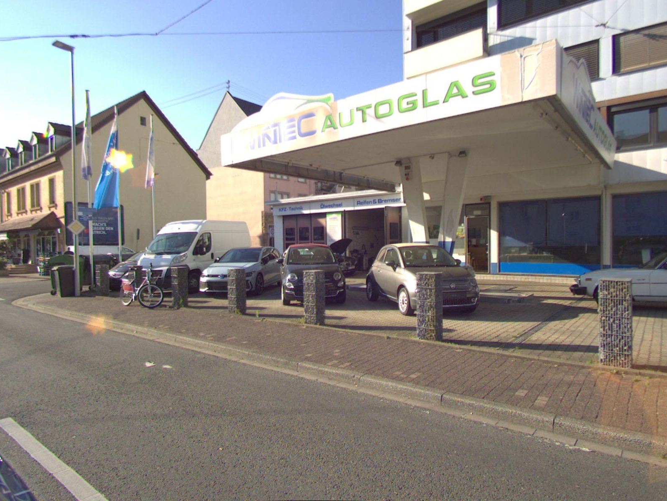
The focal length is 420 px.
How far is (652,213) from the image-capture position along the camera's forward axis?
45.3ft

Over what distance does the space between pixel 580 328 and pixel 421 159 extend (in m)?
7.08

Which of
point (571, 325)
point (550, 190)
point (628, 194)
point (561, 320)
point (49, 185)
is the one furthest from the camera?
point (49, 185)

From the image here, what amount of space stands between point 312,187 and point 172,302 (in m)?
35.7

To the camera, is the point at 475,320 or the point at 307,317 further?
the point at 307,317

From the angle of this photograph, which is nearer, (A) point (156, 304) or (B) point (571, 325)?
(B) point (571, 325)

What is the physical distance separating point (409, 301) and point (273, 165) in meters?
6.26

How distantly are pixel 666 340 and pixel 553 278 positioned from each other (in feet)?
30.4

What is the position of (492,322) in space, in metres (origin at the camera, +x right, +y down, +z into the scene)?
(2.93, 1.30, 7.80)

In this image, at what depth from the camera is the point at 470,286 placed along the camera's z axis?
8.43 meters

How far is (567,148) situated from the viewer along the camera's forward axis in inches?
466

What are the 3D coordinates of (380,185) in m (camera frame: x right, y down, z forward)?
(1.95, -2.61, 17.32)

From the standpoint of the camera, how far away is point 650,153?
43.2 ft

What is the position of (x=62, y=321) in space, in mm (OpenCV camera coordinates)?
(-6546, 1665, 9819)

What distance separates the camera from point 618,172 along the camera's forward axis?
13.7 m

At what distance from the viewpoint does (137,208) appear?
101 ft

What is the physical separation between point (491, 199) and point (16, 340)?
15.7 metres

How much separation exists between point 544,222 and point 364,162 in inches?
300

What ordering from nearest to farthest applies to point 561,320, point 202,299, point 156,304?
1. point 561,320
2. point 156,304
3. point 202,299

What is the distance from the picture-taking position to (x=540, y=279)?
599 inches

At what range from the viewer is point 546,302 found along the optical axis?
410 inches

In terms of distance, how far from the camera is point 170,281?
10.7 meters

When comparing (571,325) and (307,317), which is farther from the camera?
(307,317)
